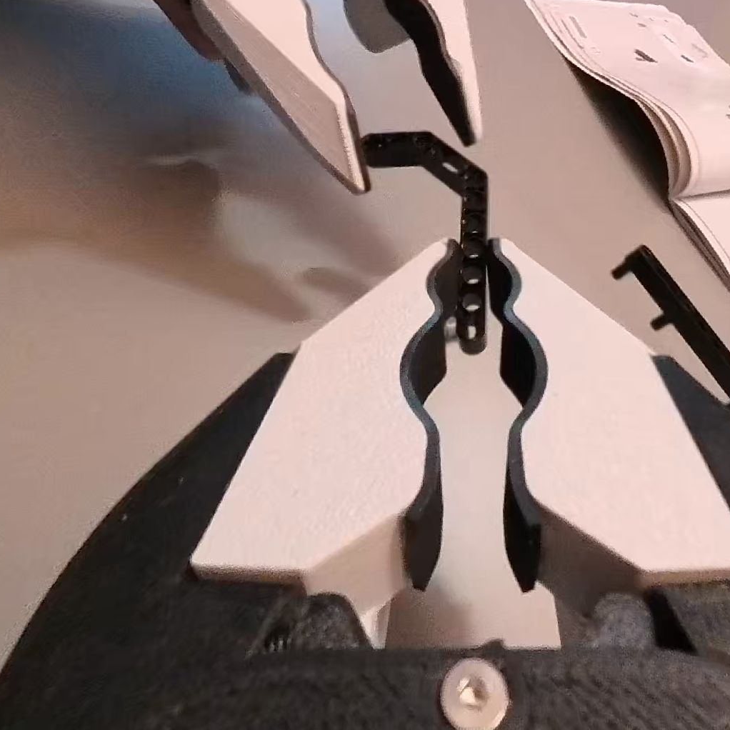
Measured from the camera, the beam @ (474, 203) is 6.0 inches away.
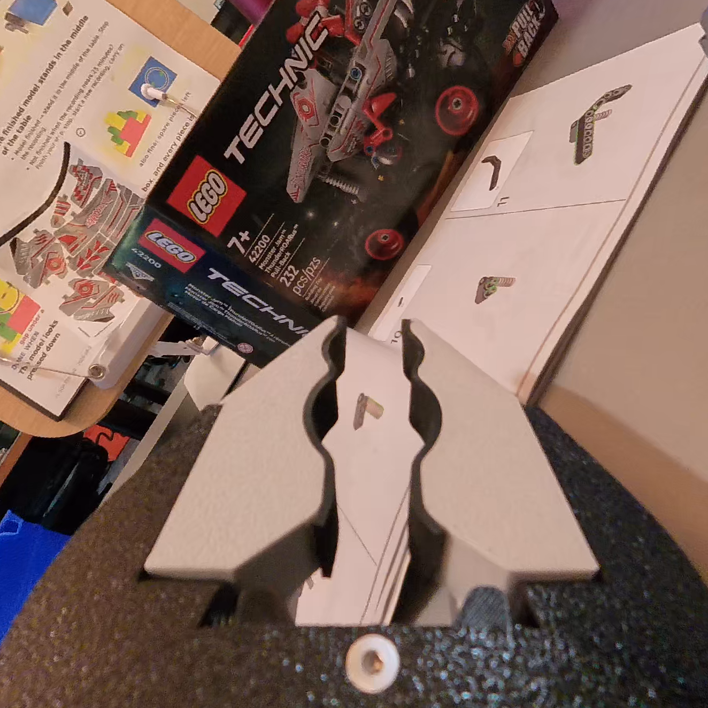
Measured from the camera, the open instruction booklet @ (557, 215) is 7.8 inches away.
